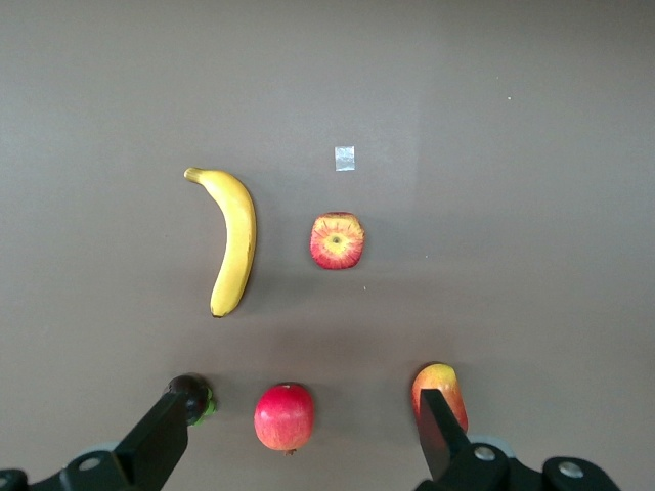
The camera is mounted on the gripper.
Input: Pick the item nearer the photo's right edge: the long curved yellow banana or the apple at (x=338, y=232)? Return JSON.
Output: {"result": "the apple"}
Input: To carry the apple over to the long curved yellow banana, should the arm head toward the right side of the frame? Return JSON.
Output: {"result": "no"}
